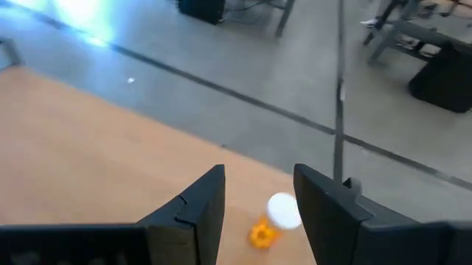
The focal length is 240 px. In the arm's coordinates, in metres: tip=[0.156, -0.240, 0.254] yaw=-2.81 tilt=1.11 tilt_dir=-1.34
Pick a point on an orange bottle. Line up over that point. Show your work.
Orange bottle: pixel (270, 221)
Spot straight below the gripper: (221, 254)
Gap right in the image ≈ 0.026 m
Gap up in the image ≈ 0.007 m
Image right, in the arm's axes = (cos(yaw), sin(yaw)) = (cos(-2.81), sin(-2.81)) = (-0.946, -0.326)
Image up, in the arm's axes = (-sin(yaw), cos(yaw)) = (0.326, -0.946)
Move = gap right × image right + gap up × image up = 0.026 × (-0.946, -0.326) + 0.007 × (0.326, -0.946) = (-0.022, -0.015) m
Target = tip + move = (0.156, -0.240) + (-0.022, -0.015) = (0.134, -0.255) m
Distance to move = √((-0.022)² + (-0.015)²) = 0.027 m
Lined up before the move (within 0.02 m)? 0.027 ≥ 0.02, so no
